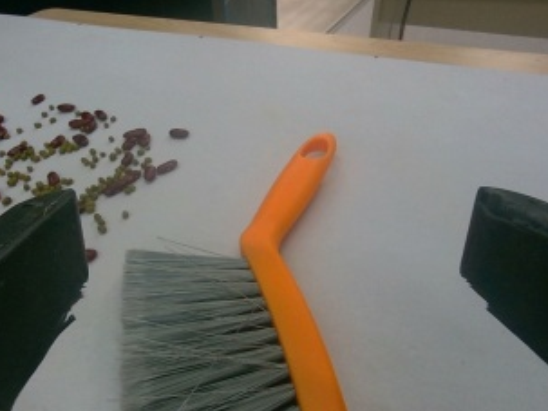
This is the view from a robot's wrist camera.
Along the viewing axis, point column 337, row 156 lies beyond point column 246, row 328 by 99 mm.
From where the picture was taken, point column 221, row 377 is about 155 mm away.
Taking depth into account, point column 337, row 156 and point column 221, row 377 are 166 mm apart.
